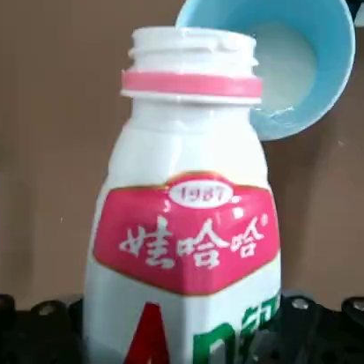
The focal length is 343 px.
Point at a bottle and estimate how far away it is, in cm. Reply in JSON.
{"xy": [188, 233], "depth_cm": 7.7}
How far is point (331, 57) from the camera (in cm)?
16.6
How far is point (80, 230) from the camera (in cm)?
26.4
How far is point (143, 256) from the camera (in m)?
0.078
